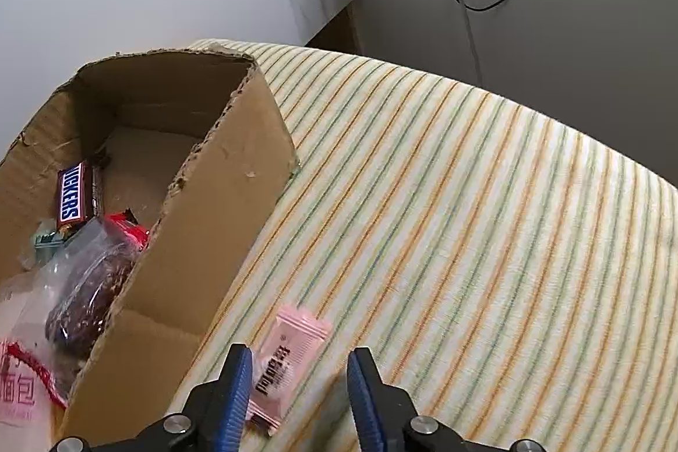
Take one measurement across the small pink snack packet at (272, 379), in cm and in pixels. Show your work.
Physical size ~ 4.8 cm
Edges: (250, 420), (309, 311)
Size in the image = sqrt((309 - 250)**2 + (420 - 311)**2) = 124 px
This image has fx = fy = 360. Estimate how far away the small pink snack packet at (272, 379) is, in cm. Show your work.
Distance = focal length * physical size / size in the image = 360 * 4.8 / 124 = 13.9 cm
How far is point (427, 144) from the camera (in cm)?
15.3
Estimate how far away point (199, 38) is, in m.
0.29
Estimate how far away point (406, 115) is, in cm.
16.2
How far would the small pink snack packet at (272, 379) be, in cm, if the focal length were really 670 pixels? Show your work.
Distance = focal length * physical size / size in the image = 670 * 4.8 / 124 = 25.9 cm
